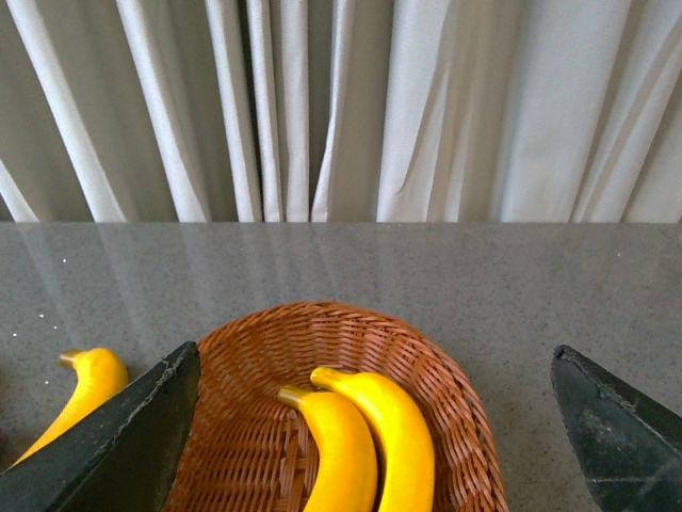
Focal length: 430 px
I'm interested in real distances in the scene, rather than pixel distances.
Input: What's the spatial distance between the spot at (453, 303) and the spot at (408, 116)?
Output: approx. 242 millimetres
Input: What depth would a depth sensor at the camera report for the spot at (280, 212)?
Output: approx. 664 millimetres
Input: Which is nearest the camera out of the spot at (301, 430) and the spot at (537, 109)?
Output: the spot at (301, 430)
